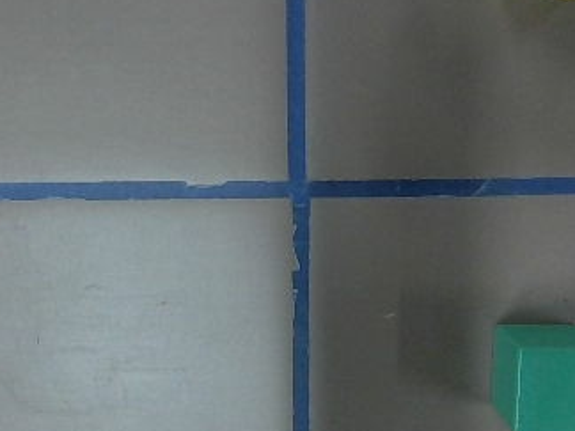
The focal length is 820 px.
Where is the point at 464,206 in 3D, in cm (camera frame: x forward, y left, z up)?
(46.4, -9.9, 0.5)

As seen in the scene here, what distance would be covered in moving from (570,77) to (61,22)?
0.278 meters

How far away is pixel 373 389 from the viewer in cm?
47.7

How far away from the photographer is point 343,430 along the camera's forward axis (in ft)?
1.574

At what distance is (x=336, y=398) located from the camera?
47.7 centimetres

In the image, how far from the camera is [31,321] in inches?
18.45

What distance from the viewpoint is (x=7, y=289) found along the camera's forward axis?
466 millimetres

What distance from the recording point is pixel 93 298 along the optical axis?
46.7cm

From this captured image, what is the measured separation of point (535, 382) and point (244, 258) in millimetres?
171

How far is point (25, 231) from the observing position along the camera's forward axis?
462mm

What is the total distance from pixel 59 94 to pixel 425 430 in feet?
0.928

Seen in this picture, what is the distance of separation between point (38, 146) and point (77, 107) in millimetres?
31

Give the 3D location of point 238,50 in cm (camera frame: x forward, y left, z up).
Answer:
(45.1, 2.6, 8.9)

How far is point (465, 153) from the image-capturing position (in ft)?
1.510

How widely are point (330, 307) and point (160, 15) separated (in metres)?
0.187

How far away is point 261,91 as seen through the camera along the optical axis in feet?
1.490

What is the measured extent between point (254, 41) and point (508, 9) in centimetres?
13.8

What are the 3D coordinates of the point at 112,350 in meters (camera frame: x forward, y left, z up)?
(0.471, 0.101, -0.078)
